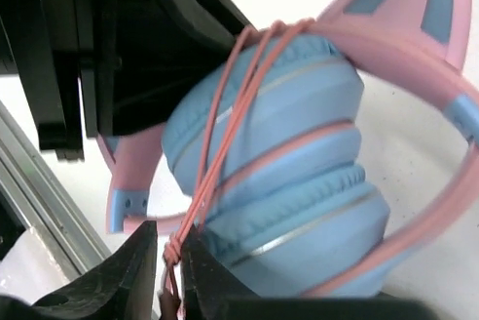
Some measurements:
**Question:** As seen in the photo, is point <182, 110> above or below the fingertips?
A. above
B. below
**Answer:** A.

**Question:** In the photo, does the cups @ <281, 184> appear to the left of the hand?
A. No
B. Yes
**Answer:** A.

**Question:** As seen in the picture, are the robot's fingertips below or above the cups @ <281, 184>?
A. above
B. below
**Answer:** B.

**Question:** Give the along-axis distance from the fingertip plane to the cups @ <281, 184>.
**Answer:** 0.005 m

